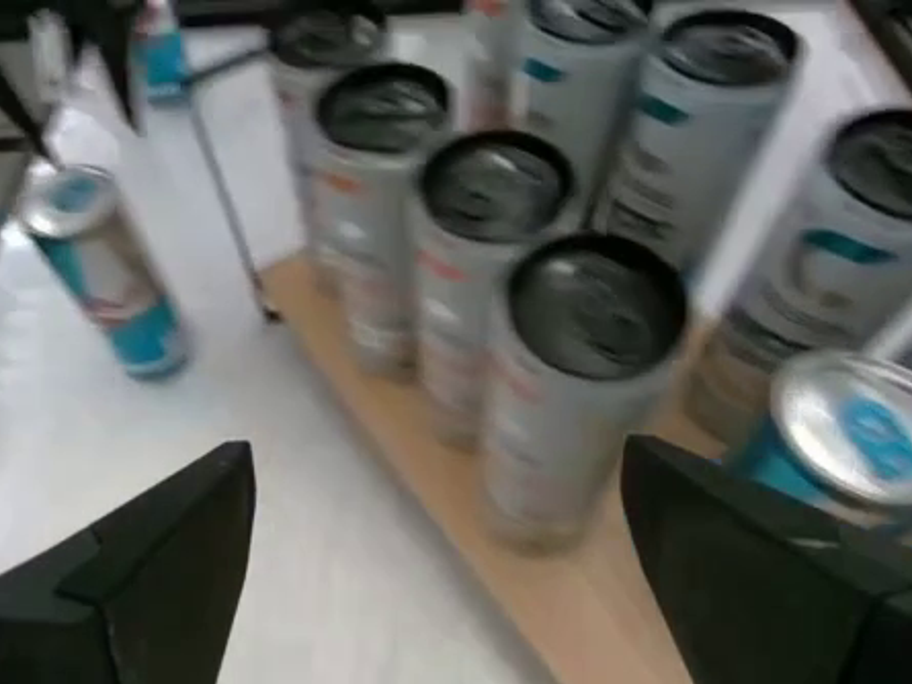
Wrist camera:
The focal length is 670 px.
Question: Where does the blue-and-silver can at x=865, y=447 sit, left or right, with respect to the gripper?
Answer: Right.

Question: How far does the hand have to reach forward to get level with the blue-and-silver can at x=865, y=447?
Answer: 71 mm.

